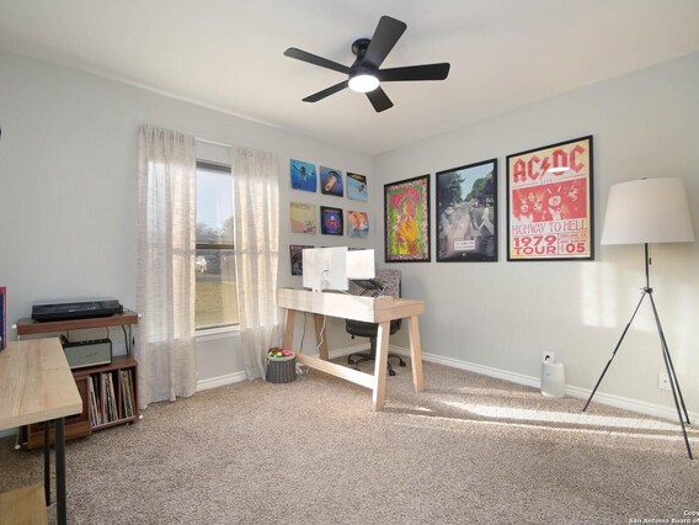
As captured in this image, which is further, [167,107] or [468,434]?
[167,107]

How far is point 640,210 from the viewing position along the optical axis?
2.23 metres

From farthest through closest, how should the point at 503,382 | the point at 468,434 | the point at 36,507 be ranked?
the point at 503,382 > the point at 468,434 > the point at 36,507

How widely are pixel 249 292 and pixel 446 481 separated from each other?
2.20 m

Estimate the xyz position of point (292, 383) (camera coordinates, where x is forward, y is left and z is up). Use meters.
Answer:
(3.15, 0.52, -1.11)

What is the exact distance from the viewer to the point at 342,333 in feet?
13.6

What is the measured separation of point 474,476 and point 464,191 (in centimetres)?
261

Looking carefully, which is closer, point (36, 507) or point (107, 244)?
point (36, 507)

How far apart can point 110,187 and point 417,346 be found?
8.98ft

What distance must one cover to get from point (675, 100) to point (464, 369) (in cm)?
271

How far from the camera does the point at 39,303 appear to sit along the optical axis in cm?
228

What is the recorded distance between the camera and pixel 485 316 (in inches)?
136

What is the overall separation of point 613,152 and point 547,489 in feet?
7.96

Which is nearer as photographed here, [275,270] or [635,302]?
[635,302]

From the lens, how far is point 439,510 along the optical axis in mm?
1572

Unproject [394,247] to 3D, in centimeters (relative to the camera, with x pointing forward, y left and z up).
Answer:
(428, -55, 19)

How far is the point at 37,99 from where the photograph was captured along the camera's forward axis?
2.32m

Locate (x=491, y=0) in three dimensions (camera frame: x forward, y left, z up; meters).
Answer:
(1.89, -0.77, 1.41)

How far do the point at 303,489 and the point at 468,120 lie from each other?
11.1 ft

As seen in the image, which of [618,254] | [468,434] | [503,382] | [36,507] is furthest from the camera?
[503,382]

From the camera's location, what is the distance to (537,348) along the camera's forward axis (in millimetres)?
3113

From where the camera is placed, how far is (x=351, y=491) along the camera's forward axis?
5.57 ft

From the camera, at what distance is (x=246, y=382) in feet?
10.5
